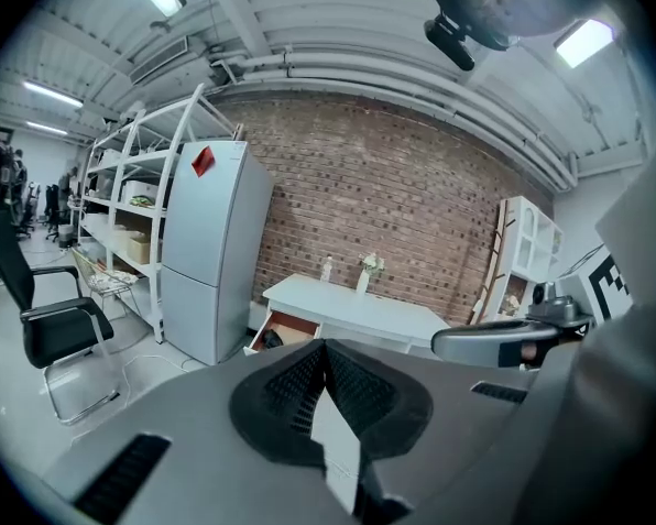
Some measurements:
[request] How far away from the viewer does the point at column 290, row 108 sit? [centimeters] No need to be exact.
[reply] Maybe 123 centimeters.
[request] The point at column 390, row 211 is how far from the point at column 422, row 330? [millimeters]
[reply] Around 928 millimeters, point to point.
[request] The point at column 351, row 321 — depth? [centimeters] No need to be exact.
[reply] 81 centimeters, roughly.
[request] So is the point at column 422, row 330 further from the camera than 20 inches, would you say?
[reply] yes
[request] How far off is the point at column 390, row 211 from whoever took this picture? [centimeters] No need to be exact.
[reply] Around 131 centimeters.
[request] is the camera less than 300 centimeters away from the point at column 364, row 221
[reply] yes
